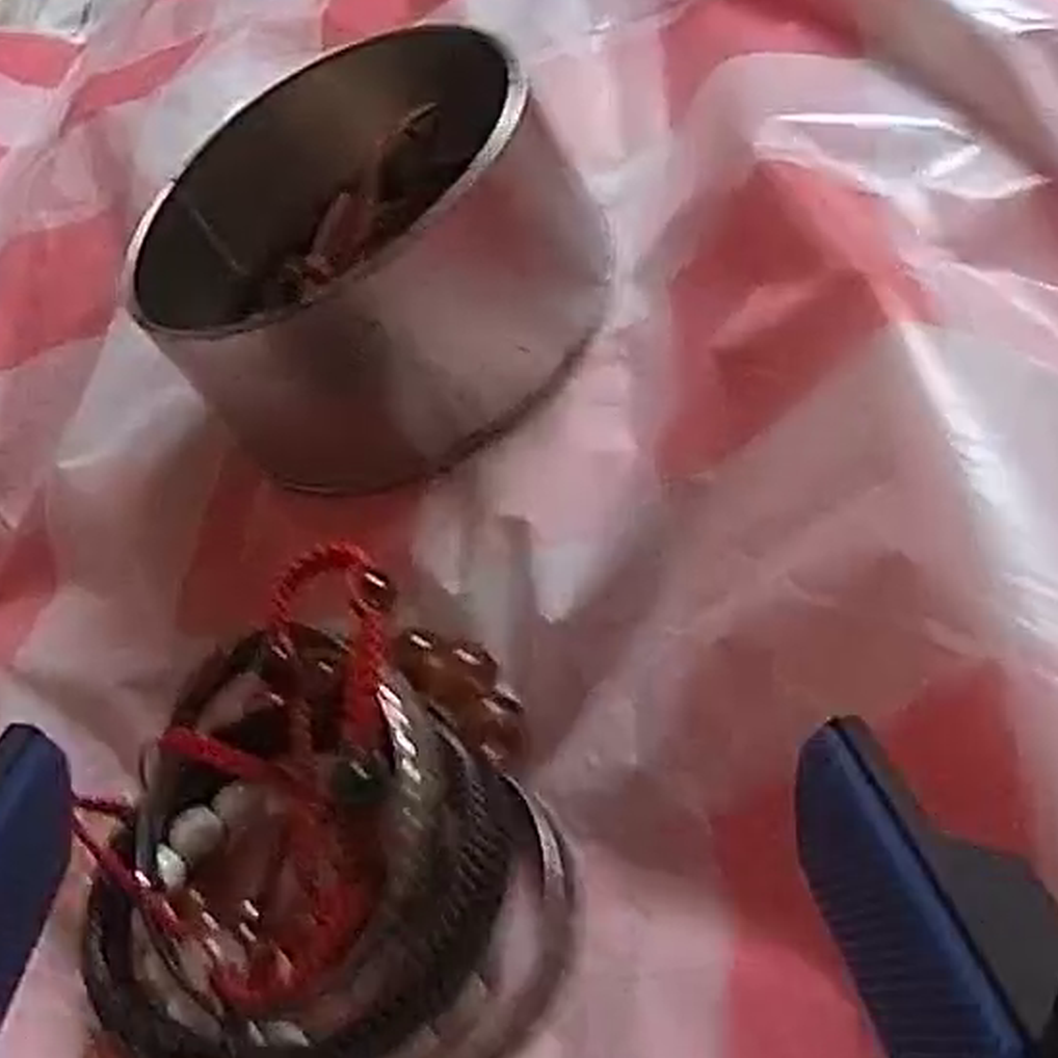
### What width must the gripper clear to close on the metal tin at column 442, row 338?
87 millimetres.

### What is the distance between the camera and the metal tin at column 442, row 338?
221 millimetres.

